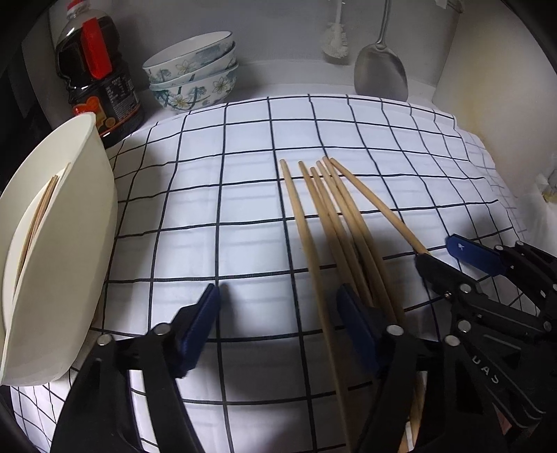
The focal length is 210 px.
(1) Checking: how far is point [374, 269] from my camera right now? [cm] Format: JSON
Solution: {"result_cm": 12.8}
(2) depth of point [418, 254]
[cm] Format: JSON
Solution: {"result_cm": 12.8}
(3) Which sits in front relative to the camera, point [316, 399] or point [357, 251]? Format: JSON
Solution: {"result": "point [316, 399]"}
(4) Give the depth of point [420, 97] relative to the camera. [cm] Format: JSON
Solution: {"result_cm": 30.3}
(5) distance from camera to point [265, 248]? [cm] Format: JSON
Solution: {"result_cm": 13.8}
